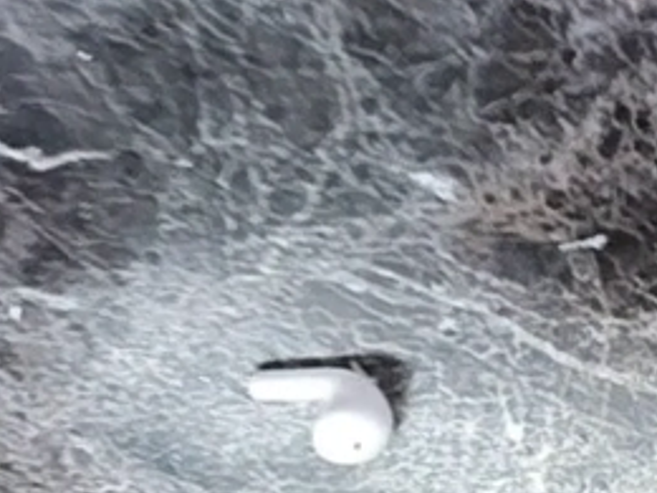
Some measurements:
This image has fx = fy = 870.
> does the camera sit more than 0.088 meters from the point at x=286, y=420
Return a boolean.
True
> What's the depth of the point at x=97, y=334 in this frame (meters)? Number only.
0.190
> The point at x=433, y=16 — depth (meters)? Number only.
0.152
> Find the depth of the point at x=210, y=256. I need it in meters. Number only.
0.176
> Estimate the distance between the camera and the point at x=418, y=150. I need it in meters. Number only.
0.158
